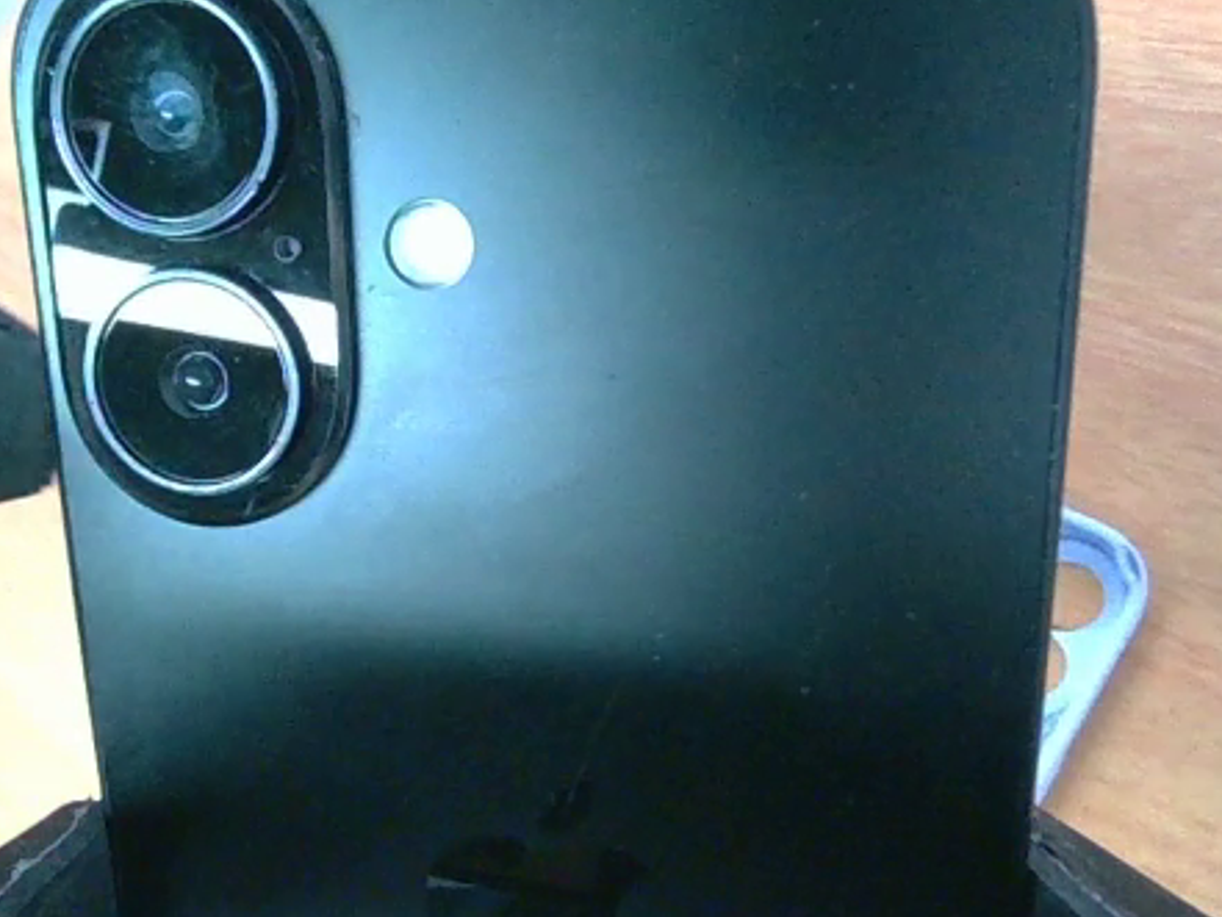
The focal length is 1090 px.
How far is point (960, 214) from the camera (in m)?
0.068
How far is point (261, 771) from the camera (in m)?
0.084
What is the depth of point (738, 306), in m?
0.071
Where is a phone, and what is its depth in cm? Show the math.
Pixel: (558, 270)
Edges: (67, 517), (1059, 498)
Size in pixels = sqrt((1059 - 67)^2 + (517 - 498)^2) = 992 px
Actual size: about 7.0 cm
Depth = focal length * actual size / size in pixels = 1090 * 7.0 / 992 = 7.7 cm
